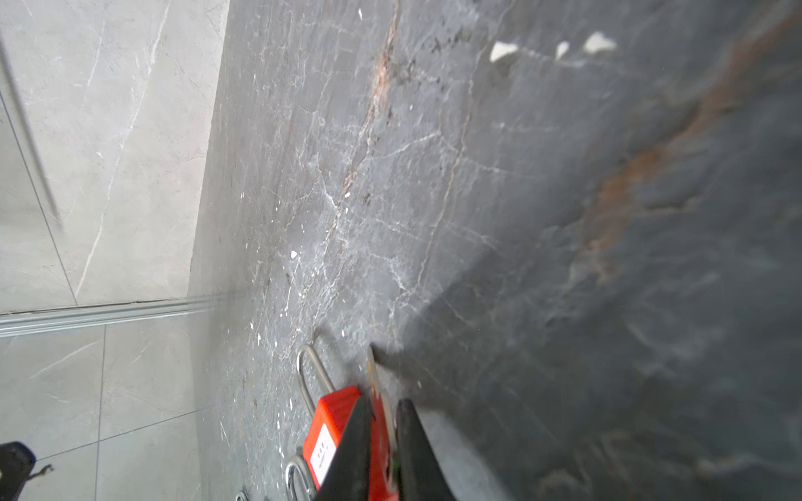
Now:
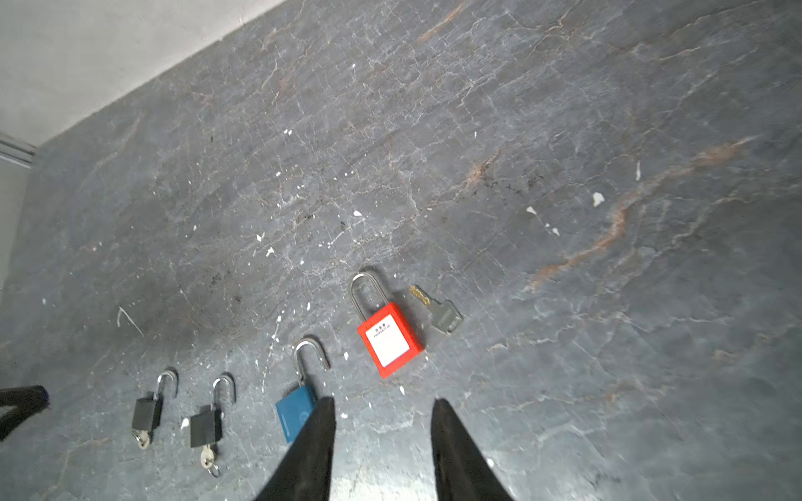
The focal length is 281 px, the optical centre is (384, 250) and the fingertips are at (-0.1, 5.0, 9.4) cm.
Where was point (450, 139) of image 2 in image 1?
[337, 60]
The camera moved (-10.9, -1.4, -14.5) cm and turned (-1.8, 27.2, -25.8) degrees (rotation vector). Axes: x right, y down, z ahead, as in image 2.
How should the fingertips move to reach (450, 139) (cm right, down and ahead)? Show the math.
Same point in image 1: (337, 60)
Lens distortion: small
Corrected for the turn = (337, 60) rotated by (1.8, -27.2, 25.8) degrees = (293, -13)
Shift in x = 293 - 450 = -157 px
Pixels from centre = 293 - 384 = -91 px
Depth = (focal length * move right - pixels from centre * move ahead) / shift = (281 * (-10.9) - (-91) * (-14.5)) / (-157) = (-3062.9 - 1319.5) / (-157) = -4382.4 / (-157) = 27.9 cm
Right of the camera ~ 6.6 cm
Down from the camera ~ -10.4 cm
From the fingertips = (right, down, depth) - fingertips = (6.6, -10.4, 27.9) - (-0.1, 5.0, 9.4) = (6.7, -15.4, 18.5) cm
If I closed now, would that point be between the fingertips? no
